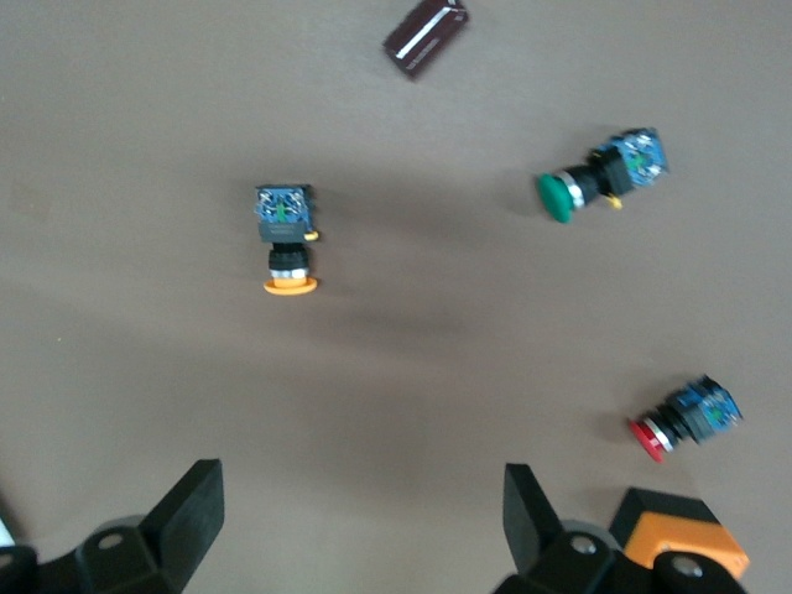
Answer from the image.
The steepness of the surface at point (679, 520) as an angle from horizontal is 87°.
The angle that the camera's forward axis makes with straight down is 20°.
